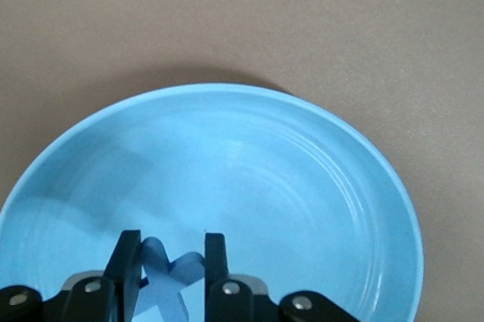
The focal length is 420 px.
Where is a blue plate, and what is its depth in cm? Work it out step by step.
Position in the image: (255, 166)
Edge pixels: (22, 176), (419, 228)
Size in pixels = sqrt((419 - 22)^2 + (228 - 176)^2) = 400 px
Real size ≈ 17.2 cm
Depth = focal length * real size / size in pixels = 420 * 17.2 / 400 = 18.1 cm
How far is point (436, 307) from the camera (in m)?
0.229
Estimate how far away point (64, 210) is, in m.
0.192
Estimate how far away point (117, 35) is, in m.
0.182
